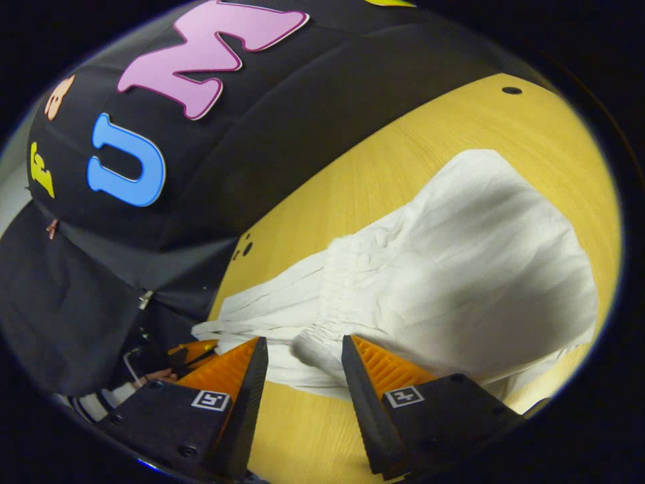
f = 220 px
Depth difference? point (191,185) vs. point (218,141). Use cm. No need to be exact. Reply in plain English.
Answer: From the viewpoint, point (191,185) is farther than point (218,141) by approximately 8 centimetres.
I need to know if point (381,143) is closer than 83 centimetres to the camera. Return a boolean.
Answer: True
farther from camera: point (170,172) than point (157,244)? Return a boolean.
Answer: False
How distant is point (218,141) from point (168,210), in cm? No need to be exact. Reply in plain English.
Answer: The real-world distance between point (168,210) and point (218,141) is approximately 30 centimetres.
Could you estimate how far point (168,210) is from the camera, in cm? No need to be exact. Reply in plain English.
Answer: The image puts point (168,210) at a depth of 51 centimetres.
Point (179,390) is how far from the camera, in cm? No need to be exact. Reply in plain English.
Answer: In this image, the depth of point (179,390) is roughly 5 centimetres.
